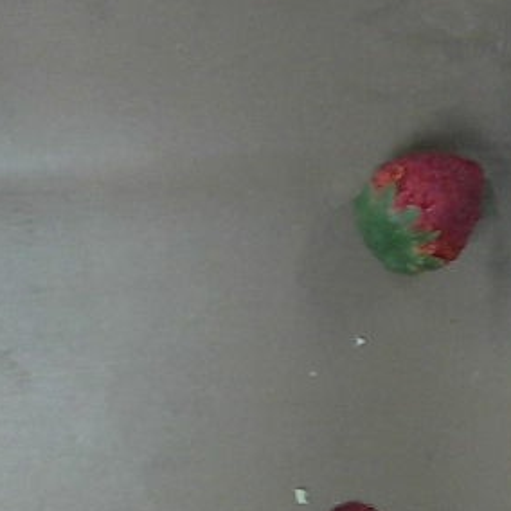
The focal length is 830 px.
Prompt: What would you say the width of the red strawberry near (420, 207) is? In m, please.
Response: 0.032 m.

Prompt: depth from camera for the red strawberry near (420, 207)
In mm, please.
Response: 209 mm.

